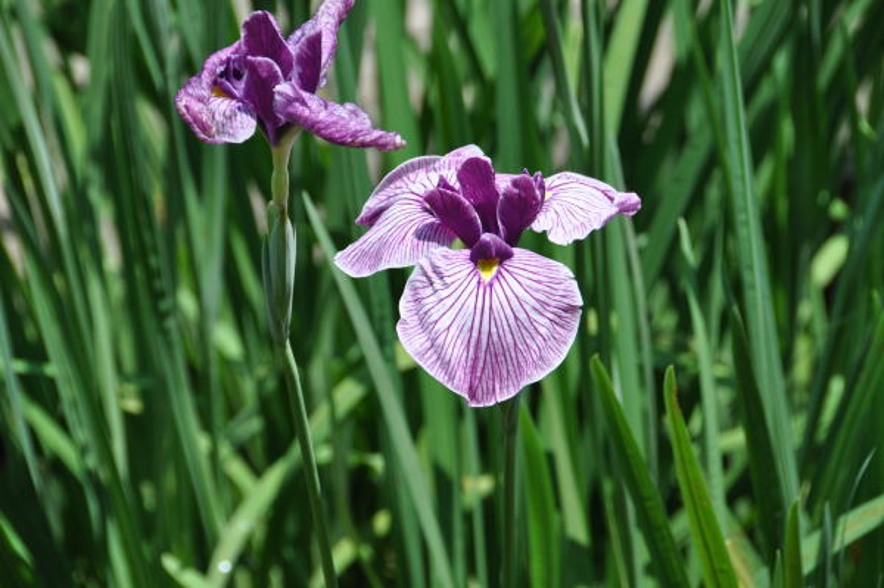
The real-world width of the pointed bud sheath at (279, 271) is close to 1.4 centimetres.
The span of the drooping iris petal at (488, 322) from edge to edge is 7.9 centimetres.
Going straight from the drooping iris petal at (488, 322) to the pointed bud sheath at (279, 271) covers 10.5 centimetres.
